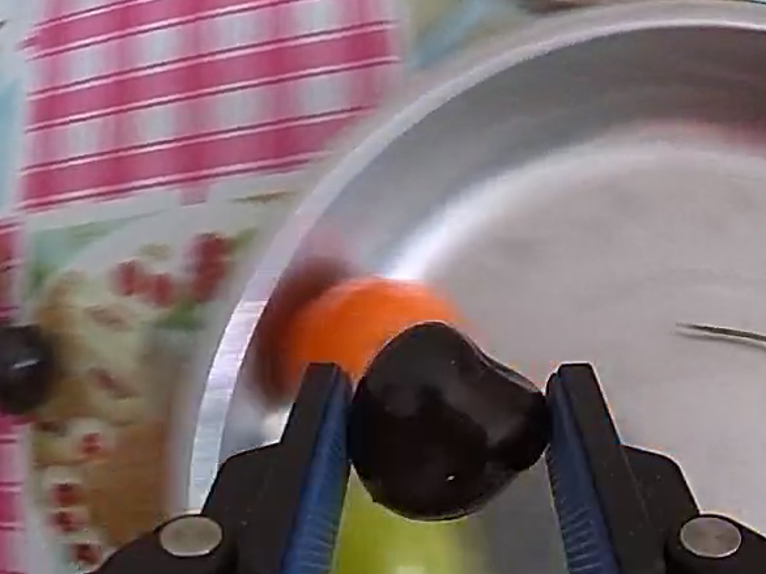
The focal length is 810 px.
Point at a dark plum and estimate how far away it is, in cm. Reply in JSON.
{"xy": [451, 438], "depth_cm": 10.8}
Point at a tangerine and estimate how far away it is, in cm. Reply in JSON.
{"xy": [361, 315], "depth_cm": 16.8}
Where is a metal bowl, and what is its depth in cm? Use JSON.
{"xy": [686, 60], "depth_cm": 19.1}
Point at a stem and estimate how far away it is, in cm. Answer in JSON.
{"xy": [752, 337], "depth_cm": 18.9}
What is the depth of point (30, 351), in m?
0.194
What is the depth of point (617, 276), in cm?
19.9
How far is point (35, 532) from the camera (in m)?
0.191
